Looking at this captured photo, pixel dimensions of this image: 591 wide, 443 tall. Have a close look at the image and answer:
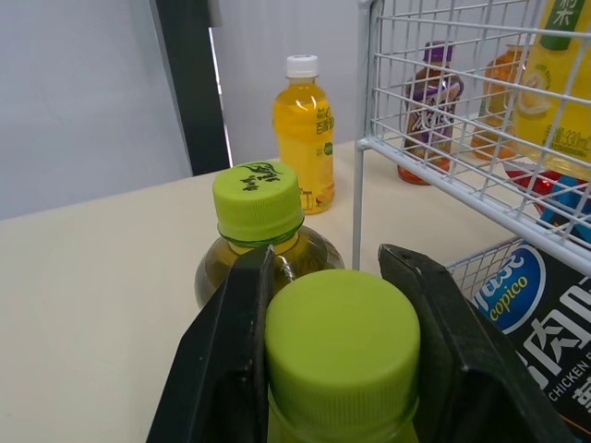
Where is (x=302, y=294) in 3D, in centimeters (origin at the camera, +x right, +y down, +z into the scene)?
(0.1, 1.6, 7.9)

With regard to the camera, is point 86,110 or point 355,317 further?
point 86,110

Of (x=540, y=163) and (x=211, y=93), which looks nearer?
(x=540, y=163)

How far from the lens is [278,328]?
0.072 metres

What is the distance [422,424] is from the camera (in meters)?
0.069

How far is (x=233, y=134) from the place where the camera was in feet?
2.164

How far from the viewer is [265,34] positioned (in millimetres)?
594

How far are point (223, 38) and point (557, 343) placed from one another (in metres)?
0.593

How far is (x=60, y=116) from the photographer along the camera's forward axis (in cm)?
53.6

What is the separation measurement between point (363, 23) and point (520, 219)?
0.096m

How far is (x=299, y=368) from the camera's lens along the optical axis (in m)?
0.064

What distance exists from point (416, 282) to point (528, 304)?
0.127 m

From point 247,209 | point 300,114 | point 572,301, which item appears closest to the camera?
point 247,209

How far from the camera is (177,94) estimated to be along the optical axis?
57.5 cm

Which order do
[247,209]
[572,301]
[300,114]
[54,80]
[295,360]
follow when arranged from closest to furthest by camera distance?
[295,360] < [247,209] < [572,301] < [300,114] < [54,80]

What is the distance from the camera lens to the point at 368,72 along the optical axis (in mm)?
153

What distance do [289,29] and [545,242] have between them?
0.607m

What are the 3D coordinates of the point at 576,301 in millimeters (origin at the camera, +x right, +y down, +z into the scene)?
(117, 33, 152)

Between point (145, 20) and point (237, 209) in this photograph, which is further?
point (145, 20)

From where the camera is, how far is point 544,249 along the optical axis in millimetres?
99

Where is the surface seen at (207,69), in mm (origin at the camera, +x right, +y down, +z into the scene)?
(-146, -244, 576)

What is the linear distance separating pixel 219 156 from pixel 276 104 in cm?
31.1

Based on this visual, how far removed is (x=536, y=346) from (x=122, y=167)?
0.625m
